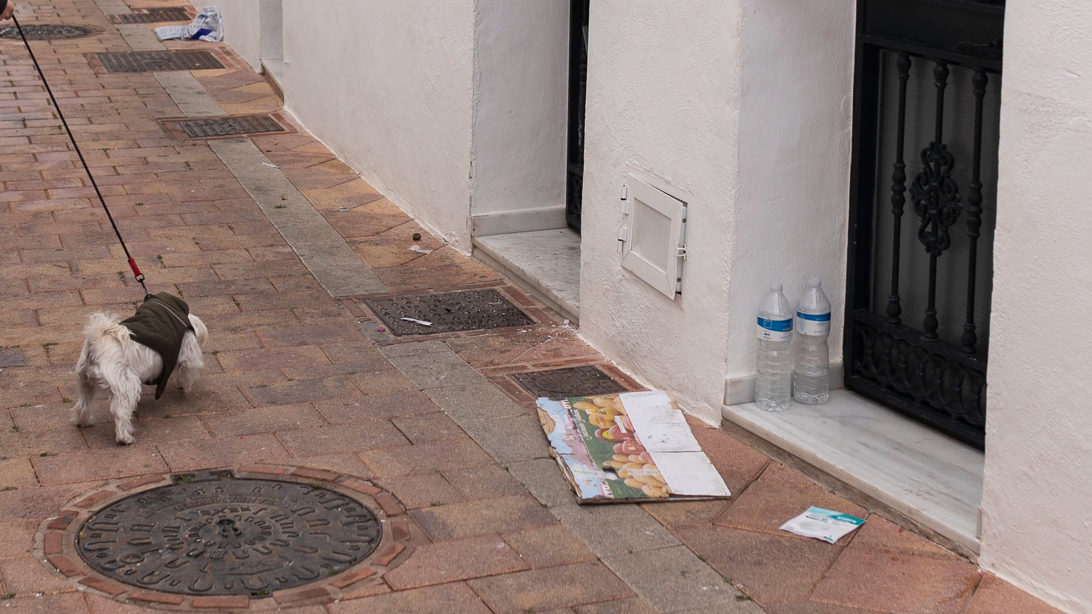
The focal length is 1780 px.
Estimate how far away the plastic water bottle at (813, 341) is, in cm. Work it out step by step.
Opposite edges: (812, 278), (810, 404)
Real span ≈ 36.9 cm
Span in pixels = sqrt((812 - 810)^2 + (404 - 278)^2) = 126 px
Distance = focal length * real span / span in pixels = 1780 * 36.9 / 126 = 521.3 cm
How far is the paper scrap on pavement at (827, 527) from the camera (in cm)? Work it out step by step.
Opposite edges: (780, 528), (864, 522)
Real span ≈ 21.7 cm
Span in pixels = sqrt((864 - 780)^2 + (528 - 522)^2) = 84 px
Distance = focal length * real span / span in pixels = 1780 * 21.7 / 84 = 459.8 cm
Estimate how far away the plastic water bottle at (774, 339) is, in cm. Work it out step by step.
Opposite edges: (777, 283), (773, 412)
Real span ≈ 38.0 cm
Span in pixels = sqrt((777 - 773)^2 + (412 - 283)^2) = 129 px
Distance = focal length * real span / span in pixels = 1780 * 38.0 / 129 = 524.3 cm
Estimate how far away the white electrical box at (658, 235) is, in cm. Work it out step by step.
Opposite edges: (629, 172), (674, 296)
Real span ≈ 42.0 cm
Span in pixels = sqrt((674 - 629)^2 + (296 - 172)^2) = 132 px
Distance = focal length * real span / span in pixels = 1780 * 42.0 / 132 = 566.4 cm
